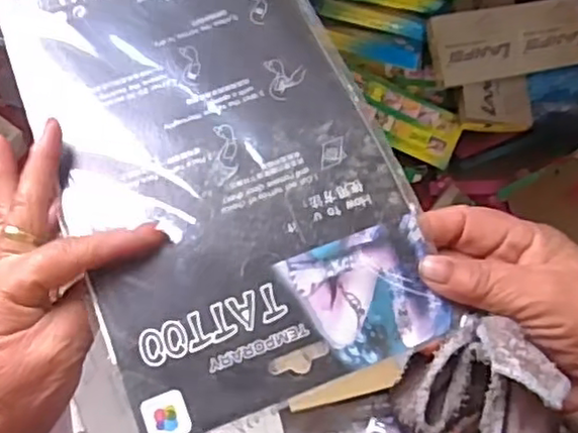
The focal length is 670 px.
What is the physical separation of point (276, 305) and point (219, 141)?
0.090 meters

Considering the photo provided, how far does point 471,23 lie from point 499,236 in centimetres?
60.4

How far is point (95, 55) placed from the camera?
1.195ft

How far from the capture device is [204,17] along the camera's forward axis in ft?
1.243

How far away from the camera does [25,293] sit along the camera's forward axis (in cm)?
28.6

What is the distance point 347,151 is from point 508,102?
606 mm

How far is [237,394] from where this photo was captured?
30.2 cm

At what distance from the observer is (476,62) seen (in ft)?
2.825

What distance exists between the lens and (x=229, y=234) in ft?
1.060

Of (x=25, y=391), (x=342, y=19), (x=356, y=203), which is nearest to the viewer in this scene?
(x=25, y=391)

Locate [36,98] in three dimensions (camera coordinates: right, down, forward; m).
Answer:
(-0.135, -0.063, 0.345)

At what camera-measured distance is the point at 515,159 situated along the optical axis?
1.017m

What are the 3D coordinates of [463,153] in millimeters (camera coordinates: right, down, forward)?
(229, -85, 930)

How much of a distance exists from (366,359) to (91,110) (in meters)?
0.189

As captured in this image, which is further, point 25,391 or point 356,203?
point 356,203

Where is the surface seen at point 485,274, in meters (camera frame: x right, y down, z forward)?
(0.089, 0.026, 0.324)

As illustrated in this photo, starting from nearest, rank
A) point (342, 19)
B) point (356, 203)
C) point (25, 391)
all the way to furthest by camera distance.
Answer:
point (25, 391) → point (356, 203) → point (342, 19)

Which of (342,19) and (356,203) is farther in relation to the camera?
(342,19)

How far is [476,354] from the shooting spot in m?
0.322

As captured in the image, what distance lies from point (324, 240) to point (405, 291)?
45 millimetres

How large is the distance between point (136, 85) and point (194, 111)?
37mm

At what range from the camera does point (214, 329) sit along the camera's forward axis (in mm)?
308
